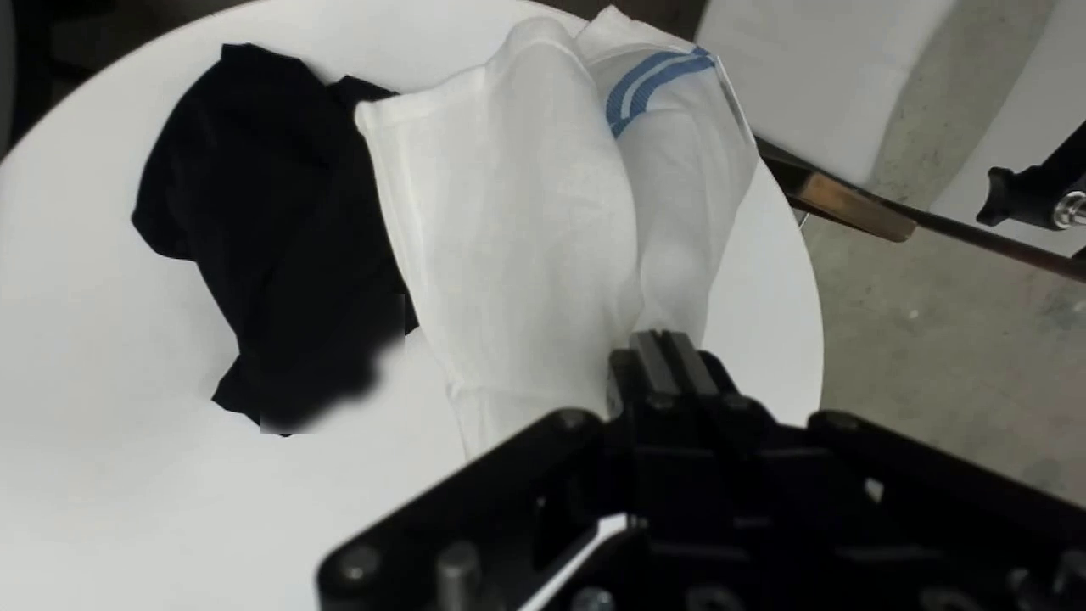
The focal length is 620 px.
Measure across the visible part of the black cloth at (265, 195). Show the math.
Physical span ≈ 32.7 cm
Edges: (250, 45), (290, 428)
Span in pixels = √((290 − 250)² + (428 − 45)²) = 385 px
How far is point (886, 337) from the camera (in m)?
1.585
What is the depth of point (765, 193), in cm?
62.0
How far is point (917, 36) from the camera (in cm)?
95.9
